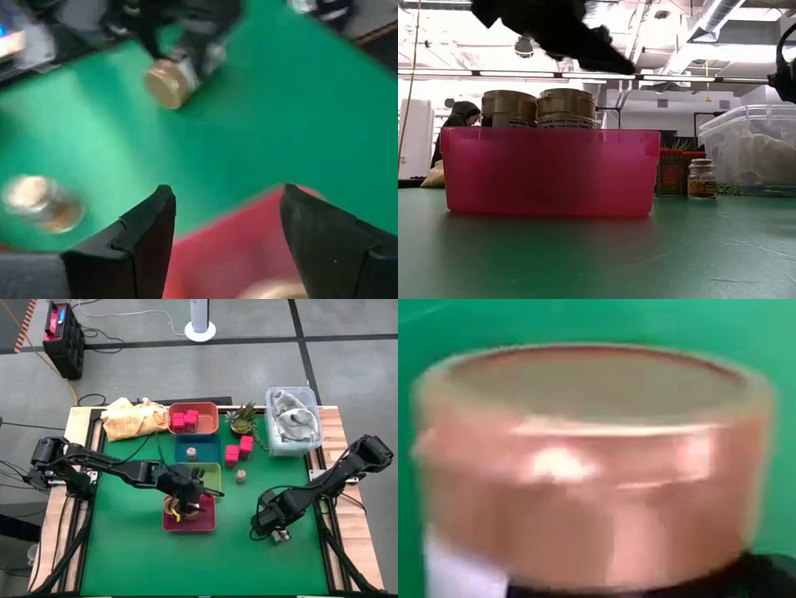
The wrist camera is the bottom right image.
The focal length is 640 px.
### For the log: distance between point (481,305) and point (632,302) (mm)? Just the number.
33

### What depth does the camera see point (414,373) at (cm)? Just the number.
14.1

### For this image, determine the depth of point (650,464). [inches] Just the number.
3.5

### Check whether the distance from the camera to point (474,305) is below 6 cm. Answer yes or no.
No

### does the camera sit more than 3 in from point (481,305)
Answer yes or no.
Yes

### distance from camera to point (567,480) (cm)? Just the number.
8.6

